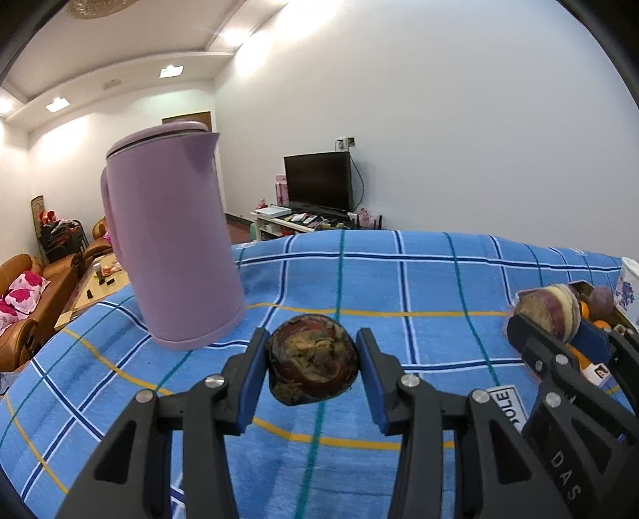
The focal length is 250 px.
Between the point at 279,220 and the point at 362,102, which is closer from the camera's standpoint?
the point at 362,102

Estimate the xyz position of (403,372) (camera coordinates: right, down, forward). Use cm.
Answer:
(3.4, 3.7, 8.2)

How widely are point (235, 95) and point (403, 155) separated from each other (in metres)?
2.841

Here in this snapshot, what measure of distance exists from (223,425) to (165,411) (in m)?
0.022

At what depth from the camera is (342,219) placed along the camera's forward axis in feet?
5.566

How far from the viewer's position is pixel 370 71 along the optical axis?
1.209 metres

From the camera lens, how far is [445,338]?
8.71 inches

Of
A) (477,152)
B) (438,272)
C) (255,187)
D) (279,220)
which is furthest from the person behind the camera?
(255,187)

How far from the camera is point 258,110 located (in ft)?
7.865

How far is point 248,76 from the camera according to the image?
230.9 cm

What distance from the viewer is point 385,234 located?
1.107ft

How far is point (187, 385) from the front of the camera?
185mm

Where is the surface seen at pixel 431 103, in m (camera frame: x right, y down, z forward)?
(0.685, -0.975, 1.029)

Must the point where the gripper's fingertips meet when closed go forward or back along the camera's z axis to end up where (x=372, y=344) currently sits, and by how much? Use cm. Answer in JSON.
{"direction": "back", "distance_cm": 3.0}

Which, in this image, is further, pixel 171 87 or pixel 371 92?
pixel 171 87

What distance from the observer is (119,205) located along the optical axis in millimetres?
174

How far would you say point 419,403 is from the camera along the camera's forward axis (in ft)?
0.207

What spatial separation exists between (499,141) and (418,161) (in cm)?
53.3

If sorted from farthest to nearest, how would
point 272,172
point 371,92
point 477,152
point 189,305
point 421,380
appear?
point 272,172 → point 371,92 → point 477,152 → point 189,305 → point 421,380

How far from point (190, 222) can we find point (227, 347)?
0.131m

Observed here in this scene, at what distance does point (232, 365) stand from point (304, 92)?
2347 millimetres

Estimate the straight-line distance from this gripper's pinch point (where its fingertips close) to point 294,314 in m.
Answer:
0.153

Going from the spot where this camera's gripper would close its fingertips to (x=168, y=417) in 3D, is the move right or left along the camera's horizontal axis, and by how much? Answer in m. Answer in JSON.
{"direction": "left", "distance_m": 0.047}

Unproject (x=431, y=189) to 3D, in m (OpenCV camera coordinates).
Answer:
(0.704, -0.499, 1.271)

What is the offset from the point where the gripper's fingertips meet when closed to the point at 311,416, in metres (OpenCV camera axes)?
(-0.001, 0.073, 0.032)

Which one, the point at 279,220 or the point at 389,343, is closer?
the point at 389,343

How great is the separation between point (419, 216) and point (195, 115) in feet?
13.438
